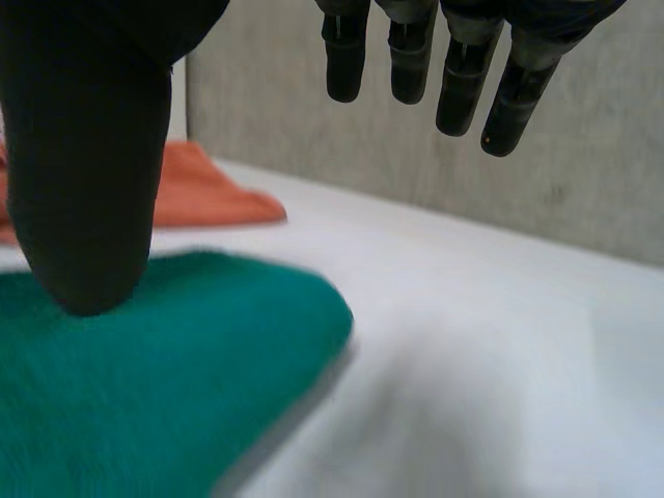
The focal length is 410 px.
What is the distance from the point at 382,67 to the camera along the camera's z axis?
0.687m

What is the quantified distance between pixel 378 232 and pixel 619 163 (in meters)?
0.345

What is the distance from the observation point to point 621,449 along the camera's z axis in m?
0.235

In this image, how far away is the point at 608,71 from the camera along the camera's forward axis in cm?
53.4

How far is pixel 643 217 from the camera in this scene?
556 millimetres

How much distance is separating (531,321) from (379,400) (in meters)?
0.193

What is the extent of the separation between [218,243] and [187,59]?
2.052 feet

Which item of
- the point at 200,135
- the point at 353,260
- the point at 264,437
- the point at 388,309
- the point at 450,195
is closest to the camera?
the point at 264,437

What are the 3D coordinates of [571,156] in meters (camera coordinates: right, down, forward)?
(0.348, -0.128, 0.581)

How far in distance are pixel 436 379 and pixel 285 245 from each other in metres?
0.249

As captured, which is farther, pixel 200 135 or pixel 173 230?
pixel 200 135

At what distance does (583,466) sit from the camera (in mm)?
221

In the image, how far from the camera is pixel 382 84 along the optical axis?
69.5 cm

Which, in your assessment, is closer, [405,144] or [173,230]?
[173,230]

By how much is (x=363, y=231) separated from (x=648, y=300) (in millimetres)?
333

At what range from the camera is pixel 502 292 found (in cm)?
41.9

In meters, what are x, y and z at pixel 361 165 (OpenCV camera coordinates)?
(0.061, -0.148, 0.755)

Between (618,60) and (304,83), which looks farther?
(304,83)

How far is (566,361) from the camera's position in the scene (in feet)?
1.027

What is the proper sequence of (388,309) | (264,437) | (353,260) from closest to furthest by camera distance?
(264,437) → (388,309) → (353,260)

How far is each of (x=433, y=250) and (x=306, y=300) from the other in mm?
283

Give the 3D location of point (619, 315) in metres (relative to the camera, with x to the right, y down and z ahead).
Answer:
(0.288, 0.069, 0.400)

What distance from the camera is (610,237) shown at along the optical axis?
0.582 m
